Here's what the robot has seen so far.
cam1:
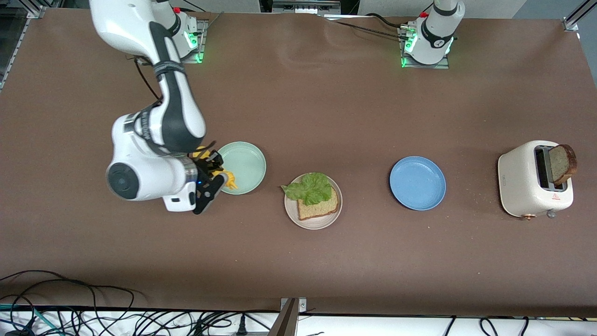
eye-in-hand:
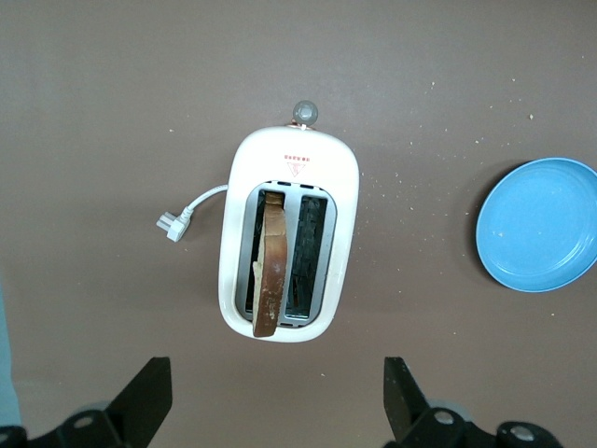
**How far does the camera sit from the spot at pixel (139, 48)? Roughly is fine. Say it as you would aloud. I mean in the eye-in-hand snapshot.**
eighteen inches

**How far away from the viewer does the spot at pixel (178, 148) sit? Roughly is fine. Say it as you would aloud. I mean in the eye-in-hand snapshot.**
nineteen inches

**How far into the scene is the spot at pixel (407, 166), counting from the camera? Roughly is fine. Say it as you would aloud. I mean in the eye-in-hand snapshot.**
twenty inches

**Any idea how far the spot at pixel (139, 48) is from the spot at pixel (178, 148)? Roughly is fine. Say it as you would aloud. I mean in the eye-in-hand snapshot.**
five inches

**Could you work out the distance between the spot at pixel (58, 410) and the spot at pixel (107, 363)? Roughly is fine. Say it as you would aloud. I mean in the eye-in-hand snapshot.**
five inches

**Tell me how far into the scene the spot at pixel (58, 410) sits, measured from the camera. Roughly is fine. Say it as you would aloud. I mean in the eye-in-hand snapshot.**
twenty-three inches

